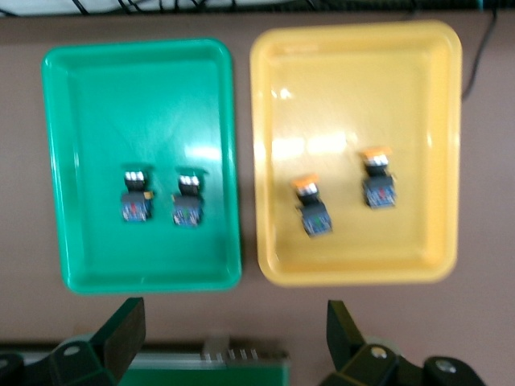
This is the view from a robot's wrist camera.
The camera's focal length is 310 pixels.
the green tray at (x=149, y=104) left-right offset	140 mm to the left
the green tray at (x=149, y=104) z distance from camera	432 mm
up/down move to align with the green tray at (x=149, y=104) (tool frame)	152 mm up
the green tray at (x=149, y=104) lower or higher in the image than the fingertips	higher
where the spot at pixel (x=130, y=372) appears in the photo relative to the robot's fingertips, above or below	below
